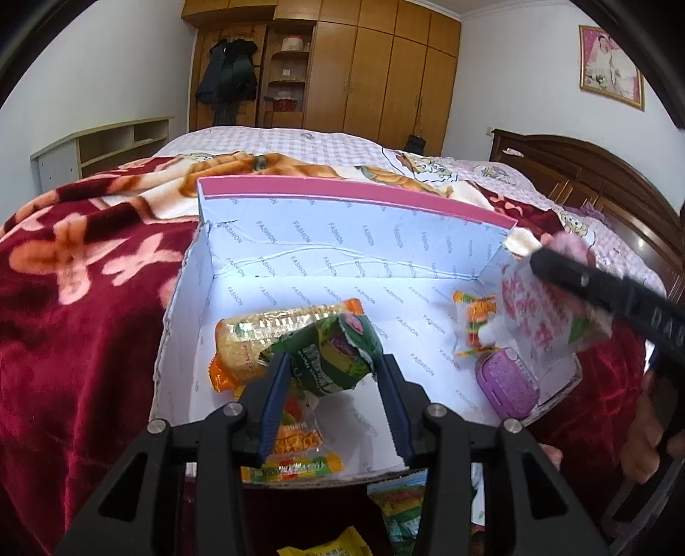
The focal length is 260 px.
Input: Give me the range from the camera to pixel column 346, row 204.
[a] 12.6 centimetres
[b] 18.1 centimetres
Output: b
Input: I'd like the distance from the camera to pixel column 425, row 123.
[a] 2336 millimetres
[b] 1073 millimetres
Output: a
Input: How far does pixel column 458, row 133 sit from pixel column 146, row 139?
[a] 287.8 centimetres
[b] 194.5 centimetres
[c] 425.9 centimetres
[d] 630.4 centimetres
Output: a
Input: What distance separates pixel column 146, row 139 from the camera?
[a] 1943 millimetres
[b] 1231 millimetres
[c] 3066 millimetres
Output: b
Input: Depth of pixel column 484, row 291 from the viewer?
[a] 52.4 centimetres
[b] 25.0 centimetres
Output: b
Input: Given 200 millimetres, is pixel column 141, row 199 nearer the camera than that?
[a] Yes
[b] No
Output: b
